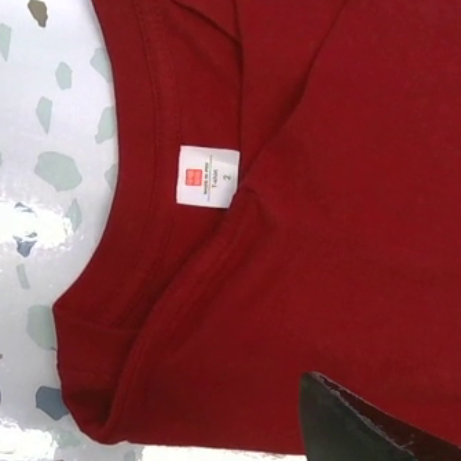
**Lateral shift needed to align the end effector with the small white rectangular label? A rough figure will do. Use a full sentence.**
To be in line with the small white rectangular label, the fingertips should slide 2 centimetres right.

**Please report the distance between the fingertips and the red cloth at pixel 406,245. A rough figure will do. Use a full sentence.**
Measured at the fingertips, my distance to the red cloth at pixel 406,245 is 15 centimetres.

